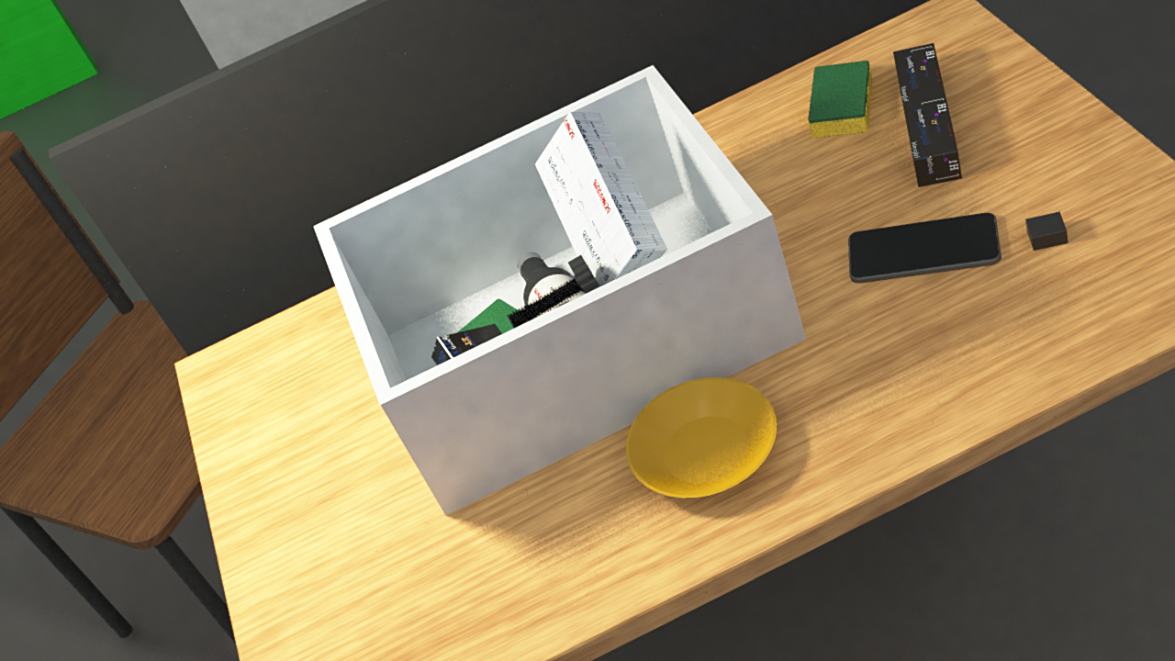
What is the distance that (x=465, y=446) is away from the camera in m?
1.42

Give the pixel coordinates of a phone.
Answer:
(923, 248)

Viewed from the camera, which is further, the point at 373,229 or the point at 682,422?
the point at 373,229

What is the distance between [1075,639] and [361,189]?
1.21 m

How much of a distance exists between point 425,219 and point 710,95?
0.52 meters

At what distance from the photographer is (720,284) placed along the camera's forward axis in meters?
1.40

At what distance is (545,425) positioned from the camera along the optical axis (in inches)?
56.47

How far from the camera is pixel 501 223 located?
163.1 centimetres

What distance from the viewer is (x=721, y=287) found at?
4.606 ft

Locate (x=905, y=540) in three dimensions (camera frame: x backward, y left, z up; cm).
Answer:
(-234.9, -50.4, -33.2)

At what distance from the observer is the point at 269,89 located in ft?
5.64

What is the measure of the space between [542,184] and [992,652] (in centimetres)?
105.6

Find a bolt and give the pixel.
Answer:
[559,295]

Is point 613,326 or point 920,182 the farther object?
point 920,182

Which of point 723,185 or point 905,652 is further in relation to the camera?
point 905,652

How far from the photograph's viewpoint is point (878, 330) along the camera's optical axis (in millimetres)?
1464

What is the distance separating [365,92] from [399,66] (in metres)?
0.05

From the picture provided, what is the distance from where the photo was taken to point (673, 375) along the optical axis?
1.45 metres

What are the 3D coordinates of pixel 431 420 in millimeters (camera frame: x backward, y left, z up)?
(-1380, 145, -83)
